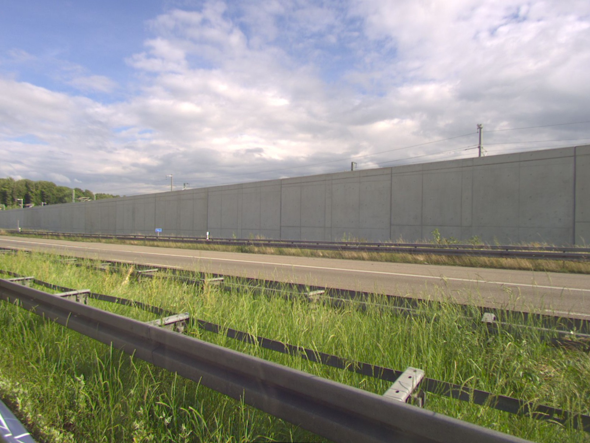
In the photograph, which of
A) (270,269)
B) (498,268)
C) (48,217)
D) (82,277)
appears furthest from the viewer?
(48,217)

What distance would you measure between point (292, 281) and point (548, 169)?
1701 cm

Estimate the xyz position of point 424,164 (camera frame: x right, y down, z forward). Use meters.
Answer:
(8.46, -3.61, 24.25)

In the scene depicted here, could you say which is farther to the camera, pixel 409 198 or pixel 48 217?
pixel 48 217

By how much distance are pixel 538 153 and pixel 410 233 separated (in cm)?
833

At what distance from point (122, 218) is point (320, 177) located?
3212 cm

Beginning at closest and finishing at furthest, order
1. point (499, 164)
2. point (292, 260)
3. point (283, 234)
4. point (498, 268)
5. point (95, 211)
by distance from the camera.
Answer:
1. point (498, 268)
2. point (292, 260)
3. point (499, 164)
4. point (283, 234)
5. point (95, 211)

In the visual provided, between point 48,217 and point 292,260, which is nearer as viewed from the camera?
point 292,260

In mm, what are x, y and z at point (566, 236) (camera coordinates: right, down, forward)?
(14163, 779, 19661)

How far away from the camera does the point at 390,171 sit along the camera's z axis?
2568 cm

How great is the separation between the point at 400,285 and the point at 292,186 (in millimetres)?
21213

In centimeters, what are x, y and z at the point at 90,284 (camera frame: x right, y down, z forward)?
(-385, 114, 679)

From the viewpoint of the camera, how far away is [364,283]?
1092cm

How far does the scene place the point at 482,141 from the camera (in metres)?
41.6

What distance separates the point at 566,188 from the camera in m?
19.7

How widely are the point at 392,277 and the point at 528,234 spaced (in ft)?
41.6

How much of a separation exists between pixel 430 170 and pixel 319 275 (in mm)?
14610

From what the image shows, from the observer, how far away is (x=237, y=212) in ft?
115

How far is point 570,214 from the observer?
771 inches

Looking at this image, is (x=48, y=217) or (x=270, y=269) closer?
(x=270, y=269)

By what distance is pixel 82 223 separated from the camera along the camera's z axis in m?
56.9

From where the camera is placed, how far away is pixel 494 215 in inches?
856

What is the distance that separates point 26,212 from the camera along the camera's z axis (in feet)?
243
